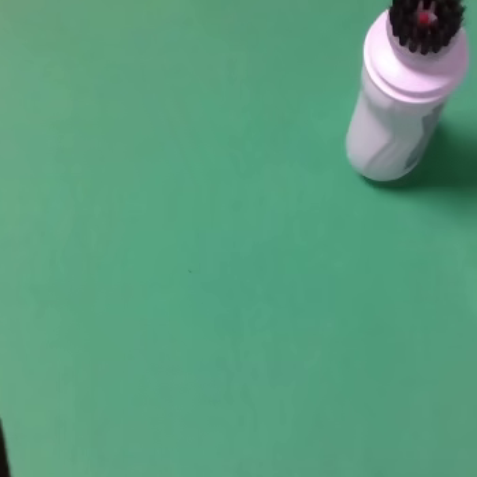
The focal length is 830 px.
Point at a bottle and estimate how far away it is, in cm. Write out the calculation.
Location: (414, 51)
Edges: (365, 57), (446, 101)
Apparent span = √((446 - 365)² + (101 - 57)²) = 92 px
Actual span ≈ 3.6 cm
Depth = focal length × actual span / apparent span = 830 × 3.6 / 92 = 32.5 cm
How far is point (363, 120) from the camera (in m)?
0.371
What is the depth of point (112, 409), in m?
0.405
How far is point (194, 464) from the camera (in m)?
0.402
